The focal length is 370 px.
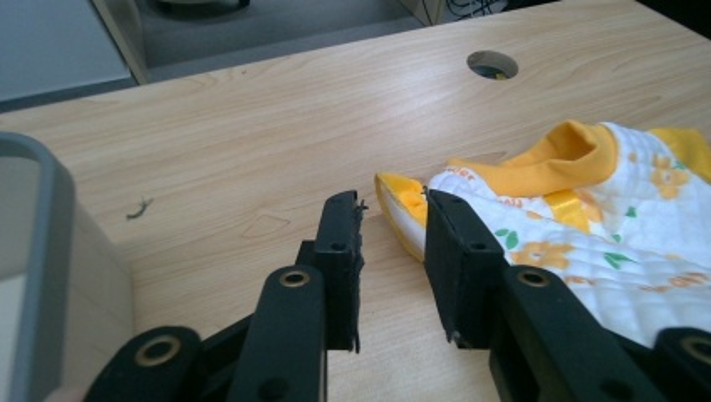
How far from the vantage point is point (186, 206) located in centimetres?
24.4

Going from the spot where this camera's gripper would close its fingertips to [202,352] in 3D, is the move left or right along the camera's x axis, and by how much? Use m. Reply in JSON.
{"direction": "left", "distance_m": 0.035}

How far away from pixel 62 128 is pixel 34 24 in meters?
1.00

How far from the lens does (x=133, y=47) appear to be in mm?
1193

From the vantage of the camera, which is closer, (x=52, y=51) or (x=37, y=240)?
(x=37, y=240)

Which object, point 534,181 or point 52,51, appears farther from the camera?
point 52,51

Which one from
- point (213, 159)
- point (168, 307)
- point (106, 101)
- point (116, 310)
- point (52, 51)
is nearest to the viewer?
point (116, 310)

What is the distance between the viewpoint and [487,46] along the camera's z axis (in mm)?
372

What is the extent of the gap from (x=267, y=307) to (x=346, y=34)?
1545 millimetres

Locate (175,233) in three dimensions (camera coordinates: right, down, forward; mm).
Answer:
(-115, 21, 232)

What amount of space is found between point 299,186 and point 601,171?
0.19 metres

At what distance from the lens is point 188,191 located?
252 millimetres

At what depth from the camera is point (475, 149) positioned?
11.08 inches

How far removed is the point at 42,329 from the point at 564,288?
140 millimetres

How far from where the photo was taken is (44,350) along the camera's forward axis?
0.11 m

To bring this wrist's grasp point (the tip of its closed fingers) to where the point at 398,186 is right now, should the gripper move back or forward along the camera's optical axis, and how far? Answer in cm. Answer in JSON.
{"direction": "forward", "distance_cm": 9.5}

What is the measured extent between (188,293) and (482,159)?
21.9 cm

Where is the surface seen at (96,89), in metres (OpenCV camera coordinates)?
(-0.816, -0.352, 1.135)

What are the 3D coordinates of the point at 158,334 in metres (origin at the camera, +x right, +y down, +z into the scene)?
(-0.033, 0.022, 0.060)

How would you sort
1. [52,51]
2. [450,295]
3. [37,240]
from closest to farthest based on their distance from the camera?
[450,295] → [37,240] → [52,51]

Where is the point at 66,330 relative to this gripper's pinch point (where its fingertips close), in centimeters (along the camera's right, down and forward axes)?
(-10.4, 3.5, 0.5)

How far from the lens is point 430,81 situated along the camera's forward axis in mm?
334

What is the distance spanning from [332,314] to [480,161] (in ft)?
0.74

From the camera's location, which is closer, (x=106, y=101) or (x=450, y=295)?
(x=450, y=295)

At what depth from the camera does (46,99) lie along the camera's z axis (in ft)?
3.59

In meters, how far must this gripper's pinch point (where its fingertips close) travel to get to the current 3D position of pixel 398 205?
0.09

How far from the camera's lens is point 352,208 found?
9.5 centimetres
